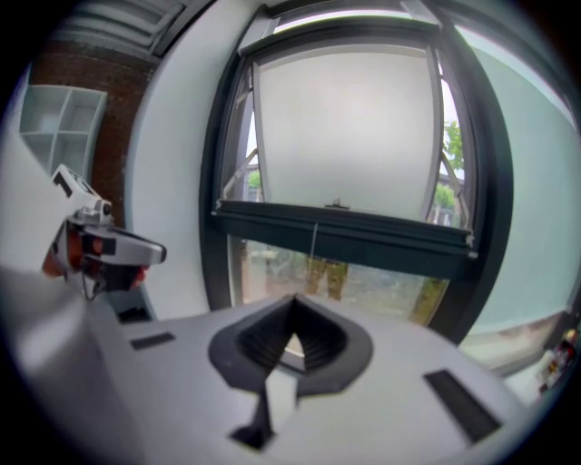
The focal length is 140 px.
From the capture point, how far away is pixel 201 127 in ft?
1.304

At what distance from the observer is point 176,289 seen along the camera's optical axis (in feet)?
1.362

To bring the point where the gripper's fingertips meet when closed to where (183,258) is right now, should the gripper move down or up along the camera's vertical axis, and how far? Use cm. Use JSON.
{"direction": "down", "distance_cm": 6.0}

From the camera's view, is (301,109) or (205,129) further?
(301,109)

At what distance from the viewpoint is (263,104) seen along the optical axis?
53.0cm

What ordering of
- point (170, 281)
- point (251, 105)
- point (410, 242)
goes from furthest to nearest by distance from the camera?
point (251, 105) > point (170, 281) > point (410, 242)

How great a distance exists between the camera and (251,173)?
27.89 inches

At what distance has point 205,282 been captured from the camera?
54.3cm

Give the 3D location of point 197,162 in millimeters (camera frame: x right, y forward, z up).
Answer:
(-370, 431, 260)

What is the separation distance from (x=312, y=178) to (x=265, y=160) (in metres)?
0.271

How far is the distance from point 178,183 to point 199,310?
56.0 centimetres

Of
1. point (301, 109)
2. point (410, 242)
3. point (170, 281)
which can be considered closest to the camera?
point (410, 242)

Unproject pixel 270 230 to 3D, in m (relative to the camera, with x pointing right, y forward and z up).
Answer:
(-0.070, 0.399, -0.002)

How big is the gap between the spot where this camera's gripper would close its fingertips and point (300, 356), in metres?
0.718

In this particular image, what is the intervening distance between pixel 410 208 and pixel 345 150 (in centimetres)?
37.6

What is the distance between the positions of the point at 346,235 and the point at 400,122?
1.680ft

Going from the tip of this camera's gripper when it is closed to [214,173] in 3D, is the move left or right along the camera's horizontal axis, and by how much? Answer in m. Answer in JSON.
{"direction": "left", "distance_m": 0.296}

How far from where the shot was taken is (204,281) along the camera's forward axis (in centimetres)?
54.4

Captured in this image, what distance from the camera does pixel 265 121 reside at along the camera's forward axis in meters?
0.570

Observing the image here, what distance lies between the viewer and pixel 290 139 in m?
0.571

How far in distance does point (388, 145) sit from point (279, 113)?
500mm

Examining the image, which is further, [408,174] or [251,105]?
[251,105]

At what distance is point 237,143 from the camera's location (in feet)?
1.774

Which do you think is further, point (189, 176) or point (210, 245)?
point (210, 245)

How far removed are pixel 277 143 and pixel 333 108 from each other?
0.993 feet

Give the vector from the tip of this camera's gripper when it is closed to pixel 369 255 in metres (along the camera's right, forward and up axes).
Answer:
(0.189, 0.196, -0.010)

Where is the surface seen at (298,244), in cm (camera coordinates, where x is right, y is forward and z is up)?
(1.2, 37.5, -4.2)
